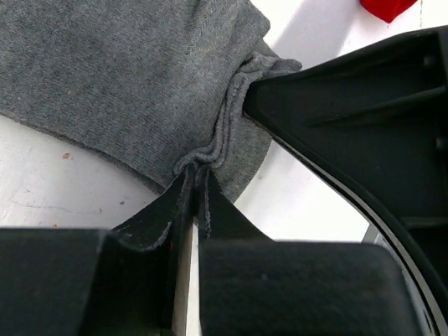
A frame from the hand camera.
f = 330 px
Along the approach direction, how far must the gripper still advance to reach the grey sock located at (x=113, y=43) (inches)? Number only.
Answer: 0.9
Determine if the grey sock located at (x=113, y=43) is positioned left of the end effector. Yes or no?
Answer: yes
